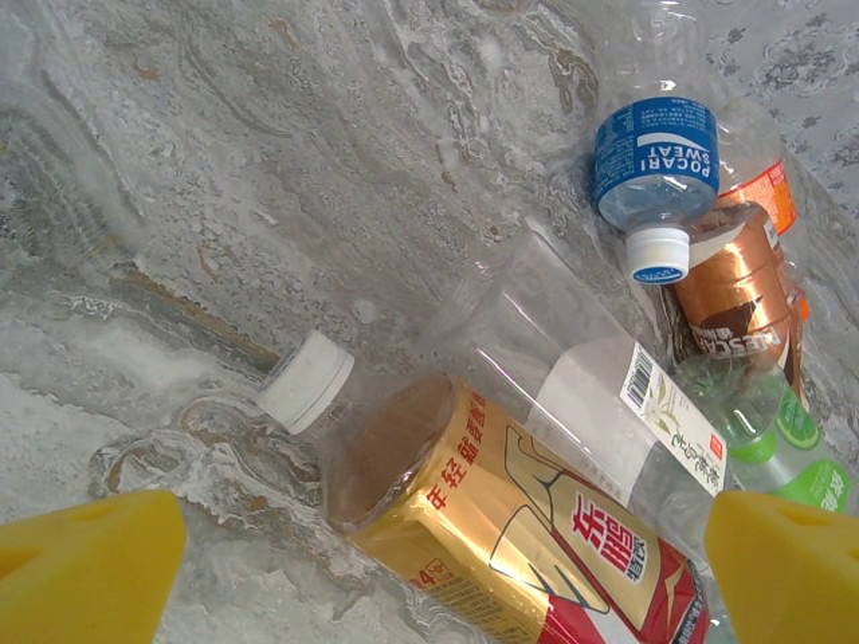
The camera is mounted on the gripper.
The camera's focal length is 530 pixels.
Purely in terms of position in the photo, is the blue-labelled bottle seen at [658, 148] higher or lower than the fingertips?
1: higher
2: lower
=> 1
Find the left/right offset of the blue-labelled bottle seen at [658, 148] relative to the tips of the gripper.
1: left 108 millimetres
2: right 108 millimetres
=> 2
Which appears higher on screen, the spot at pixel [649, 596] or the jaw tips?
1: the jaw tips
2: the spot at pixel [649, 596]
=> 1
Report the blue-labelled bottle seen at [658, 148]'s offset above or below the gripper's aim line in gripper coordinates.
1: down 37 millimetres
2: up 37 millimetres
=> 2
